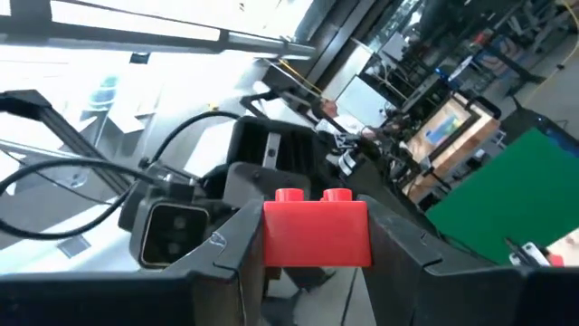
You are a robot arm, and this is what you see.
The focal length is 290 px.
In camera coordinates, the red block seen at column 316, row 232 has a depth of 0.09 m.
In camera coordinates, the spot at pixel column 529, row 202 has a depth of 1.24 m.
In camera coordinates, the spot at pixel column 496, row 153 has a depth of 1.32 m.
